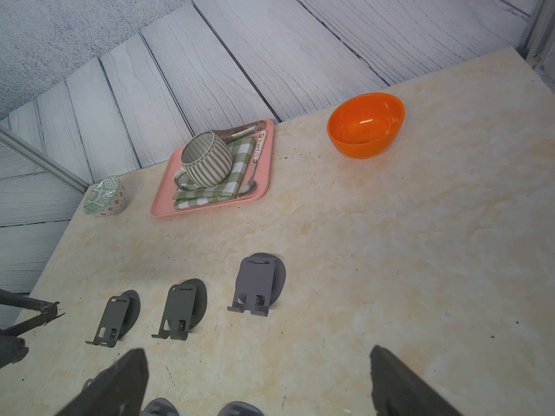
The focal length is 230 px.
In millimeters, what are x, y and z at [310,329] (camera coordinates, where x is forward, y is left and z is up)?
(301, -42, -148)

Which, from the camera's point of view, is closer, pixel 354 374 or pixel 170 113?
pixel 354 374

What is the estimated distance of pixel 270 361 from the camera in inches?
11.64

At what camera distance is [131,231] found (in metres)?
0.53

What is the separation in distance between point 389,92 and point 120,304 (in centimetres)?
62.6

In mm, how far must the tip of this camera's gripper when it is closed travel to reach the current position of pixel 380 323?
240

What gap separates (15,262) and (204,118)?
0.63 m

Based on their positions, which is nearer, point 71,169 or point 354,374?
point 354,374

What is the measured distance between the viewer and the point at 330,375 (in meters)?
0.27

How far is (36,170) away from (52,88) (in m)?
0.28

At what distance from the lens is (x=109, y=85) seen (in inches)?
20.46

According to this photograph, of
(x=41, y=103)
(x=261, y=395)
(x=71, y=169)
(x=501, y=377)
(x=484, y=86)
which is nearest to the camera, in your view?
(x=501, y=377)

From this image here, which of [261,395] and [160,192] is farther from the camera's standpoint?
[160,192]

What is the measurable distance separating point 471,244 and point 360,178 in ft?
0.53

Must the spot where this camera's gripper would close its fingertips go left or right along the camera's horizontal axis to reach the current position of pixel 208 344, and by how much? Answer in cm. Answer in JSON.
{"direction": "left", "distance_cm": 9.6}

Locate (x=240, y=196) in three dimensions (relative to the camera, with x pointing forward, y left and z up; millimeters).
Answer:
(452, 73, 19)

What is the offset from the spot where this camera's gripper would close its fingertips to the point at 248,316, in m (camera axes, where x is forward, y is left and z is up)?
(0.244, 0.036, -0.095)

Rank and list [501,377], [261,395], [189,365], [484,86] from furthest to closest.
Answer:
[484,86], [189,365], [261,395], [501,377]

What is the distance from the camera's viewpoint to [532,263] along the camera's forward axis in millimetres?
270

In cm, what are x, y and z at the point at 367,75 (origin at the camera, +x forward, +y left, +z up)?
(47.7, -17.0, 23.5)

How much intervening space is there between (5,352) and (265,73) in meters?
0.53

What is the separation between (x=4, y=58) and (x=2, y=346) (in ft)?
2.01

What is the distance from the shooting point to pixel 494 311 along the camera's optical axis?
258mm

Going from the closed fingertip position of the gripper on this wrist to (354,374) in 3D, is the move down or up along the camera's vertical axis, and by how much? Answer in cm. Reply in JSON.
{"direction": "down", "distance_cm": 12.0}

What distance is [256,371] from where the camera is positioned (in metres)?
0.29

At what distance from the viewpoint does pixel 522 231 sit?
0.946 ft

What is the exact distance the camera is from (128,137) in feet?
2.04
